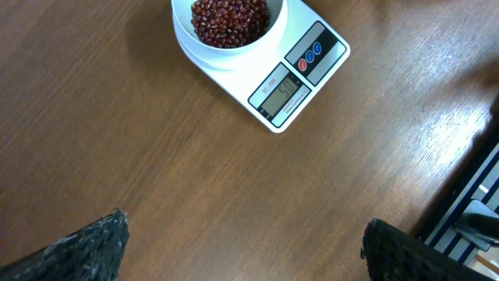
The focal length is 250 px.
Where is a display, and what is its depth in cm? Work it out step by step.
Pixel: (286, 89)
Endpoints: (266, 112), (293, 81)
Size in pixels = √((293 - 266)² + (112 - 81)²) = 41 px
True size ≈ 5.3 cm
Depth = focal length × true size / size in pixels = 250 × 5.3 / 41 = 32.3 cm
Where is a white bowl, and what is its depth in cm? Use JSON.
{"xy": [224, 58], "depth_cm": 31.0}
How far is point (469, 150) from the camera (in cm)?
34.2
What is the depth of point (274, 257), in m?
0.338
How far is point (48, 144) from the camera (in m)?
0.349
